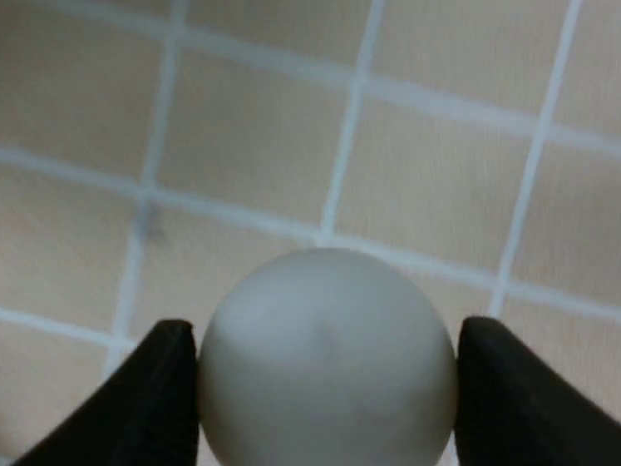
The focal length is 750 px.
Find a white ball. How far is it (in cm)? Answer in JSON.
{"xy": [326, 359], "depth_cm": 10.2}
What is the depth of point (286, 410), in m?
0.100
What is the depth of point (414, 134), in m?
0.200
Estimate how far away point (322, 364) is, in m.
0.101
